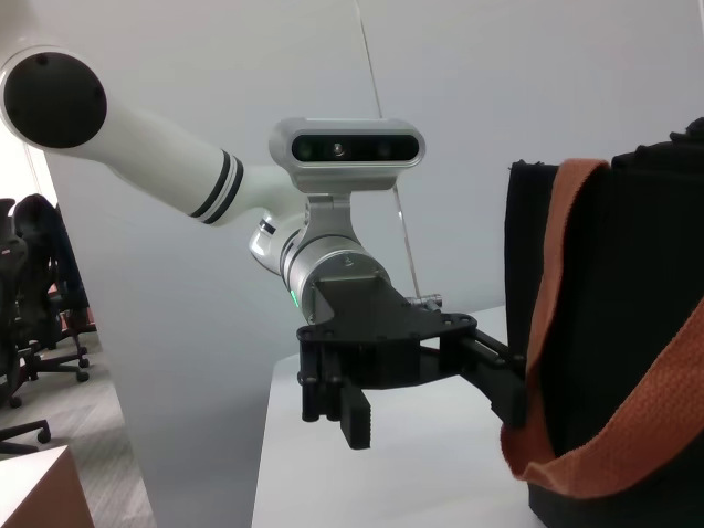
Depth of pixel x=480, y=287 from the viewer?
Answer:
~33.6 inches
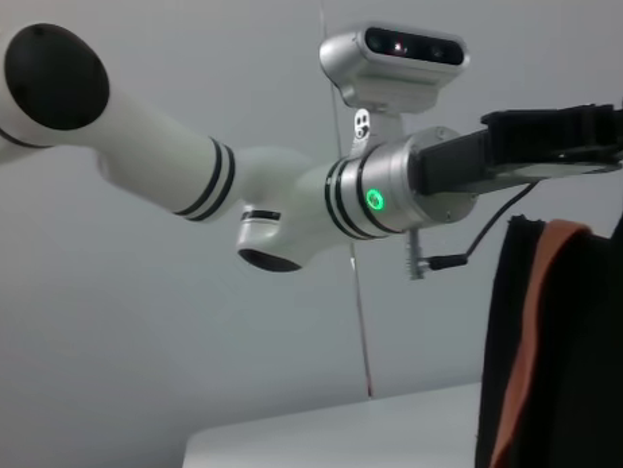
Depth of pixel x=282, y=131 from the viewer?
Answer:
~33.3 inches
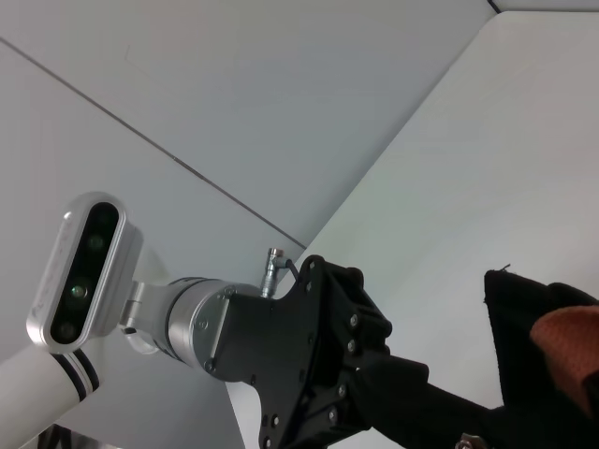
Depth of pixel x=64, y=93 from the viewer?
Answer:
~24.5 inches
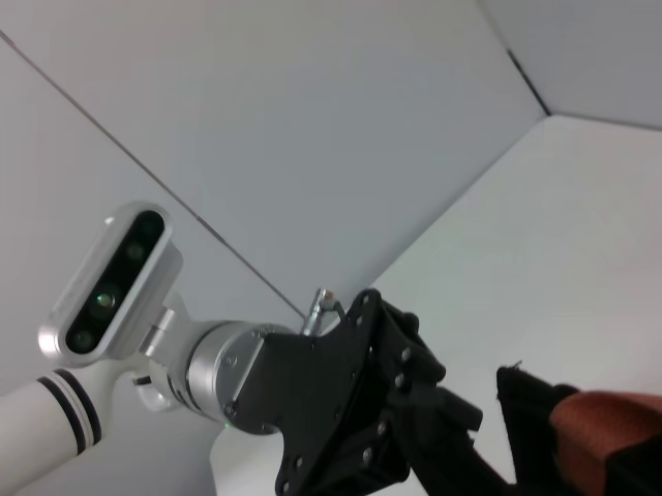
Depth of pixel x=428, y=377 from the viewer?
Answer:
~8.3 inches
